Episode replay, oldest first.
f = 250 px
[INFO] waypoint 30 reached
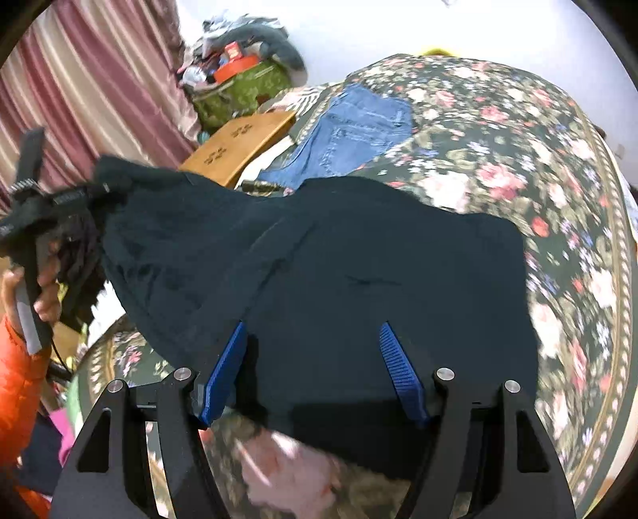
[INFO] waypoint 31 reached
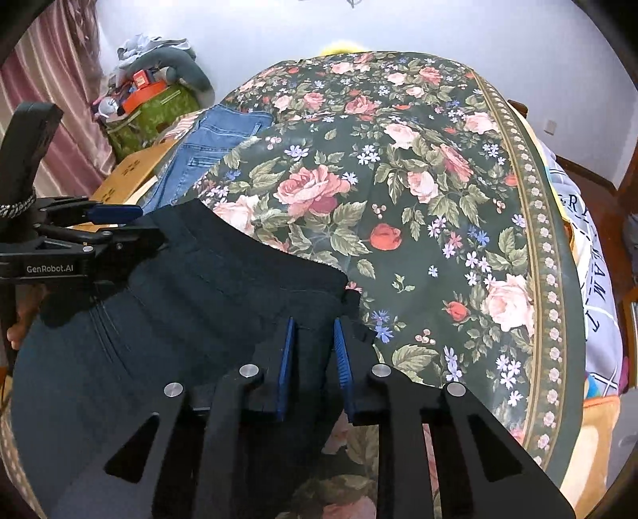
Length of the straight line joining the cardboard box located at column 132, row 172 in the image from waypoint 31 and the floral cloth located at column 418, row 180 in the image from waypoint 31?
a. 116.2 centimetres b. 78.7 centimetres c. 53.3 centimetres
b
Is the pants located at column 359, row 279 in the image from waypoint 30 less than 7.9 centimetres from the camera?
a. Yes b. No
b
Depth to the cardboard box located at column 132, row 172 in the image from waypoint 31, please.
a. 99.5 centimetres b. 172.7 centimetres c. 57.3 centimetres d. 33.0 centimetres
c
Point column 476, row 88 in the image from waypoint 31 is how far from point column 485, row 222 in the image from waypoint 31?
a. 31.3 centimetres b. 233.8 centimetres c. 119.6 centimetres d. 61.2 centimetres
a
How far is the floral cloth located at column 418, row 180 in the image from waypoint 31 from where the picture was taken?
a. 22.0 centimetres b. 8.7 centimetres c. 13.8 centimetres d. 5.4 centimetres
a
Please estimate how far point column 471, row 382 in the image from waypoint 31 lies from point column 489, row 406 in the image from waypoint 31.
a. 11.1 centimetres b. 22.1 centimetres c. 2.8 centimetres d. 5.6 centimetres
c
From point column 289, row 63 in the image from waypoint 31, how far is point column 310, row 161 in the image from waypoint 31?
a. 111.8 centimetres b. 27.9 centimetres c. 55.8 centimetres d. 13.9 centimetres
c
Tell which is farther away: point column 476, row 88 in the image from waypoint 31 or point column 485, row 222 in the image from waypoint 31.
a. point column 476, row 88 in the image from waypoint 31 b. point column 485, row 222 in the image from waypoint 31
a
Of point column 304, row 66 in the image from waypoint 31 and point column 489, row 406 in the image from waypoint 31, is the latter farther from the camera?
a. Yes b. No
b
